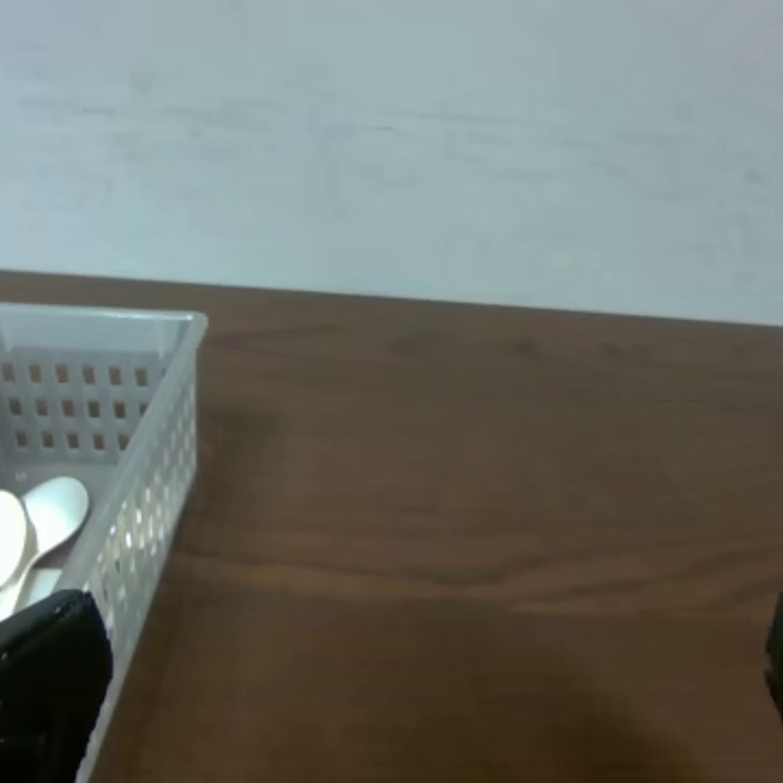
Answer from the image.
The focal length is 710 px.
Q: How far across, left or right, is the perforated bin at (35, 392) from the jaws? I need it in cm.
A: 20.4 to the left
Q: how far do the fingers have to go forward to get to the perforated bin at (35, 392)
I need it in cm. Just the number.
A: 25.8
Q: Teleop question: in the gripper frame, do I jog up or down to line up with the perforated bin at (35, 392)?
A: down
